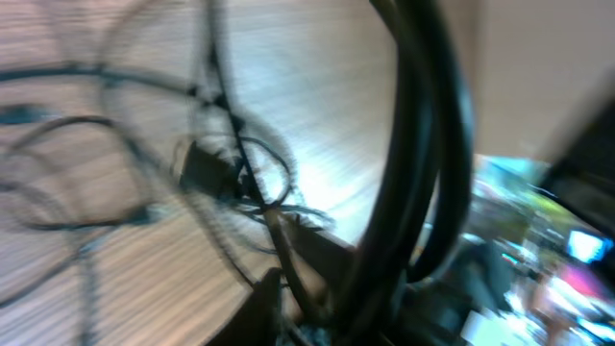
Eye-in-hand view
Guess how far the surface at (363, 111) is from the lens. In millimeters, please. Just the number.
412

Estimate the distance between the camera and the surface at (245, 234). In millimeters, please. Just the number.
310

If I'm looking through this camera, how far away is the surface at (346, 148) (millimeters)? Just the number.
401

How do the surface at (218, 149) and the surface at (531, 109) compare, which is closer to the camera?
surface at (218, 149)

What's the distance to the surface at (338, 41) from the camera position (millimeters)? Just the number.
355

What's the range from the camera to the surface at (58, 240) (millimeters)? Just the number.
201

